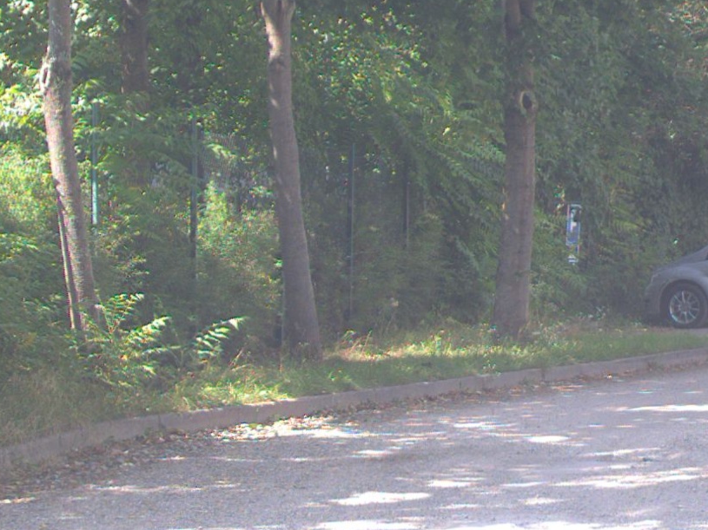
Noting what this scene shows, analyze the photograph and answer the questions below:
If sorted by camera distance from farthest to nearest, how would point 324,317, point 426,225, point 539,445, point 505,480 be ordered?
point 426,225 → point 324,317 → point 539,445 → point 505,480

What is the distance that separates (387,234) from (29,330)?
516 inches

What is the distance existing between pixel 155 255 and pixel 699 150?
22717mm

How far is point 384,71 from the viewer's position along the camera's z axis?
1339 inches

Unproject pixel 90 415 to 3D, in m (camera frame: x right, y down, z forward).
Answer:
(-1.55, 0.88, 17.59)

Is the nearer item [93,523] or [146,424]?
[93,523]

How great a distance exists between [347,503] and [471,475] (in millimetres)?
1572

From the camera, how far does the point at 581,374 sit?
80.0 feet

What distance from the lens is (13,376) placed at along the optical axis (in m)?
17.8

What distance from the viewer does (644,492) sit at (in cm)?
1526

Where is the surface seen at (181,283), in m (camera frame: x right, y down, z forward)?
(-1.34, 0.14, 23.21)

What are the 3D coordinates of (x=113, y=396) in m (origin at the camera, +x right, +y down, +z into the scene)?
(-1.48, 0.81, 18.47)

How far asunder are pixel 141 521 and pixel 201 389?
5.61m

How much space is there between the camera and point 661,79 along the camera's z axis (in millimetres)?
39098

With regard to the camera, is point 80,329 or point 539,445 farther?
point 80,329

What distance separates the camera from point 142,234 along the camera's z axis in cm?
2224

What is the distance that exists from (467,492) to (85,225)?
6.38m

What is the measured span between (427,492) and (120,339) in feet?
14.2

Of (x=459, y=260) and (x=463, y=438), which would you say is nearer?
(x=463, y=438)

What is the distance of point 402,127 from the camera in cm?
3275

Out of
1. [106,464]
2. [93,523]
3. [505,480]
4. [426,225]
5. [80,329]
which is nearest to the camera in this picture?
[93,523]

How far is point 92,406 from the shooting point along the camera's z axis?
1798 cm

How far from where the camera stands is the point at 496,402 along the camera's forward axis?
21861 millimetres
